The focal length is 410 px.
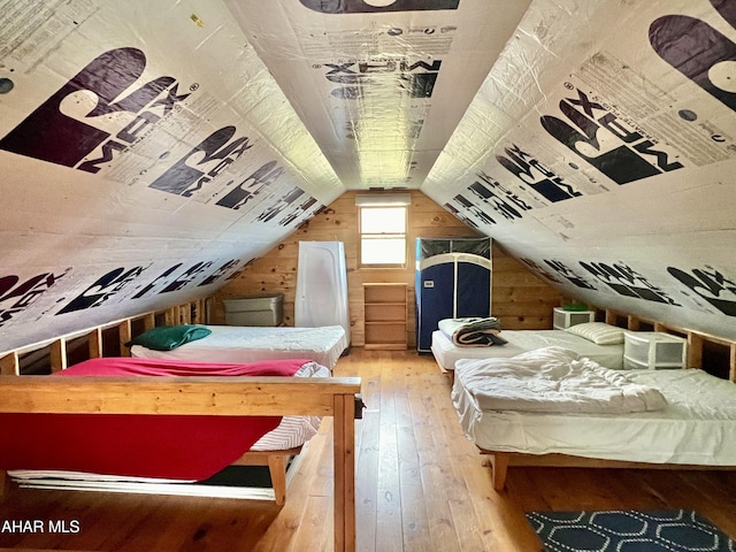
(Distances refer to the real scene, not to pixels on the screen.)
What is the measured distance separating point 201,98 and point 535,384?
234cm

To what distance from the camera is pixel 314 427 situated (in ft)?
7.55

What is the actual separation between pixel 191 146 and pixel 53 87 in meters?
0.68

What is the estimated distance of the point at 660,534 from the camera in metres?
1.91

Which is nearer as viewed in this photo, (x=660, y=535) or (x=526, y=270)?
(x=660, y=535)

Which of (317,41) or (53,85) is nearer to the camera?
(53,85)

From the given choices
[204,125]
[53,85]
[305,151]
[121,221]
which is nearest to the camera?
[53,85]

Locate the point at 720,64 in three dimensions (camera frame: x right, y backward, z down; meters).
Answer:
(0.88, -1.01, -0.52)

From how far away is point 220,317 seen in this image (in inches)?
216

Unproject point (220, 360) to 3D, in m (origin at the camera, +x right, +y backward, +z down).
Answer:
(-1.27, -3.49, 0.72)

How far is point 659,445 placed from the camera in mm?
2100

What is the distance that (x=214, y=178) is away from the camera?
7.16 ft

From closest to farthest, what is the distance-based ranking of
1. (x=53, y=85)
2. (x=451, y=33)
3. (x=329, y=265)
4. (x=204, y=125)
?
(x=53, y=85)
(x=451, y=33)
(x=204, y=125)
(x=329, y=265)

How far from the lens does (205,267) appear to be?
3.89m

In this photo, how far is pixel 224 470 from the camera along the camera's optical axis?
2363 mm

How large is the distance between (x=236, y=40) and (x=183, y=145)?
0.56 meters

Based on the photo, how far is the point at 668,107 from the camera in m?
1.23

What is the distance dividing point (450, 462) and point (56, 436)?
2159mm

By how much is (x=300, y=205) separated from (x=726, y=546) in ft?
12.2

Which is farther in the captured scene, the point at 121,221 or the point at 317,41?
the point at 121,221

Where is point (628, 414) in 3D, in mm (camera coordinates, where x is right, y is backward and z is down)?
(1386, -2164, 738)

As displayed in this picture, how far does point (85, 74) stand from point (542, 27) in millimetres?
1310

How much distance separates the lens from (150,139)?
1.53 m
